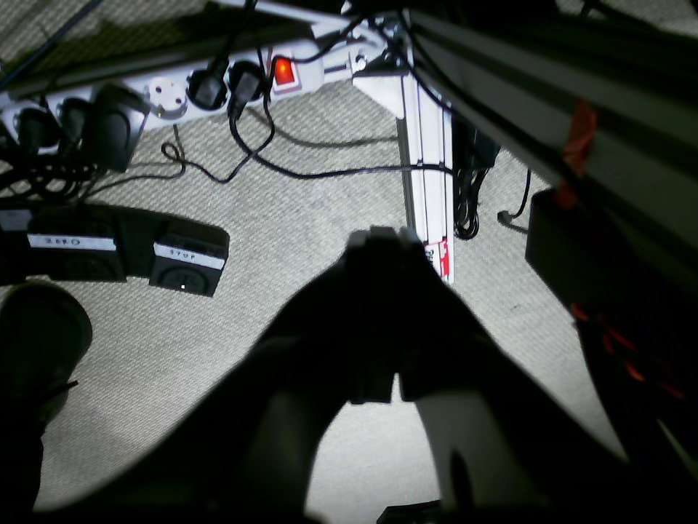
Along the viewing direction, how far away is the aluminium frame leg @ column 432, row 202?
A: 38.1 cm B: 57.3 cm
B: 57.3 cm
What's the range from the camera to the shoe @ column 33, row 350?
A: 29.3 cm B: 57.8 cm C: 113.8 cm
B: 57.8 cm
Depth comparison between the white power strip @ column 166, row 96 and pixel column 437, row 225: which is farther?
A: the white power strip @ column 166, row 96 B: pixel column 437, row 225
B: pixel column 437, row 225
